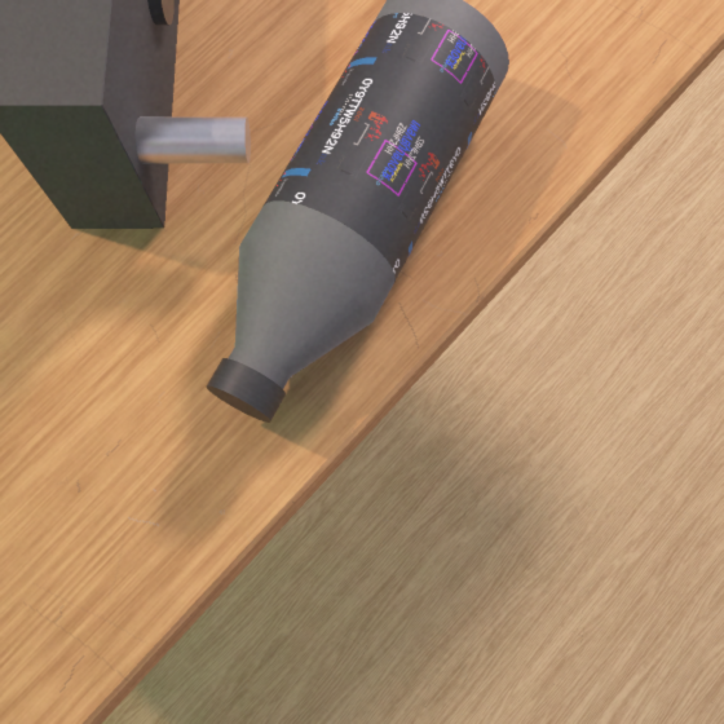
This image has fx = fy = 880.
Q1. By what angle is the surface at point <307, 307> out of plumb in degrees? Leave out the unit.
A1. 55

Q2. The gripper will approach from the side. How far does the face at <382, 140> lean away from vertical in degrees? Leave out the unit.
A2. 81

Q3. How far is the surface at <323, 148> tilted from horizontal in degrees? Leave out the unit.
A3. 28

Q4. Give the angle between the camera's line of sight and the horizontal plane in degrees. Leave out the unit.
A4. 74

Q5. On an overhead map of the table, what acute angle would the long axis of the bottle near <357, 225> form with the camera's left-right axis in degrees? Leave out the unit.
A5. 63

